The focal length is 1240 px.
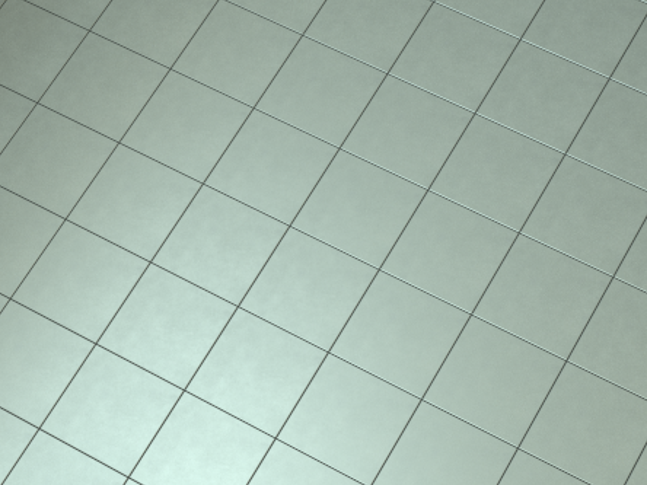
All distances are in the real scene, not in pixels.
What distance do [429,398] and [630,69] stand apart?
1.34m

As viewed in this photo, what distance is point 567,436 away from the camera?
367 cm

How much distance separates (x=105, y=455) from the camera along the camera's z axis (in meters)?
3.66

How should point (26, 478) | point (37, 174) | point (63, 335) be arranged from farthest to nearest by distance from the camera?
point (37, 174) > point (63, 335) > point (26, 478)

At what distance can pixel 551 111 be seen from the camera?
4.24m

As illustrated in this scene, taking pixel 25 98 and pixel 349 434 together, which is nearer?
pixel 349 434

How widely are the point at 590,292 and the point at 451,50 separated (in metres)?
0.98

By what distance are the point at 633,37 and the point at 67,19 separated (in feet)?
6.21

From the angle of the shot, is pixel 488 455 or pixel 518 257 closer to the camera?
pixel 488 455

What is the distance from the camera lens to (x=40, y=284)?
3.95m

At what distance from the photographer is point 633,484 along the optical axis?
359 cm

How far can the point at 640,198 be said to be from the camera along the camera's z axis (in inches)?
160

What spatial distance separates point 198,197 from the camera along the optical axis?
4103mm

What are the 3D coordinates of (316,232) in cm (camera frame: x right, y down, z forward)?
(-2, -2, 403)

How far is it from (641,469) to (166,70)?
2.03 meters

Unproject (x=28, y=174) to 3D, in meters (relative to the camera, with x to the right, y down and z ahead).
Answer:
(-0.96, -0.21, 4.16)

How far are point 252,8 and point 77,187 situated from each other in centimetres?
88

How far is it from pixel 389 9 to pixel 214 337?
1.32 meters

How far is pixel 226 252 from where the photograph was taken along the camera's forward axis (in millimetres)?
4000

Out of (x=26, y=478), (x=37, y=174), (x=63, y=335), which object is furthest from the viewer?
(x=37, y=174)

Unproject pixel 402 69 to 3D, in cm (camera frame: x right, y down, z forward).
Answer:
(26, -55, 433)

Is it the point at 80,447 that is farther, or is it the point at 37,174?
the point at 37,174

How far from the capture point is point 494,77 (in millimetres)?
4305
